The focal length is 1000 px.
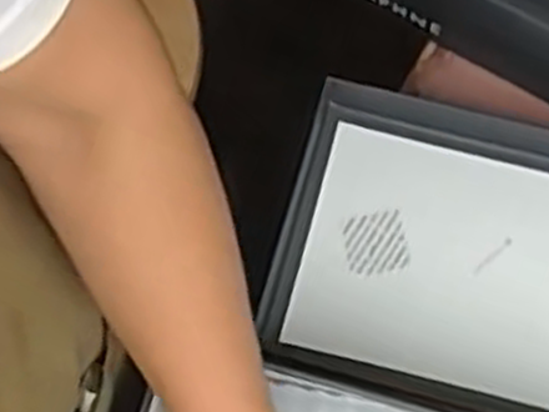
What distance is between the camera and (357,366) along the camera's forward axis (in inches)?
24.61

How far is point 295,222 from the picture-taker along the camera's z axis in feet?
2.166

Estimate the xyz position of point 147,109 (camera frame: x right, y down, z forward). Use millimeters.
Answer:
(-47, -36, 377)

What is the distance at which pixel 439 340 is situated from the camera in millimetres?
626

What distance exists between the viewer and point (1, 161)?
0.403m

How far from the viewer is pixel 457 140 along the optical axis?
0.659 metres

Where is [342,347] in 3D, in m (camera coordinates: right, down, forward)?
(0.043, 0.089, 0.625)

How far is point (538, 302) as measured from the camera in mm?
629

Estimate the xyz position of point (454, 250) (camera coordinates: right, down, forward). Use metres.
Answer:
(0.118, 0.029, 0.642)

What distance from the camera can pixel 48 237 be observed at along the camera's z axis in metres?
0.432

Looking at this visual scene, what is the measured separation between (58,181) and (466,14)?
33.0 cm

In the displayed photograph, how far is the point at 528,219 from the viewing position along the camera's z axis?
0.645m

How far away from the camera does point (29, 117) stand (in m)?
0.368
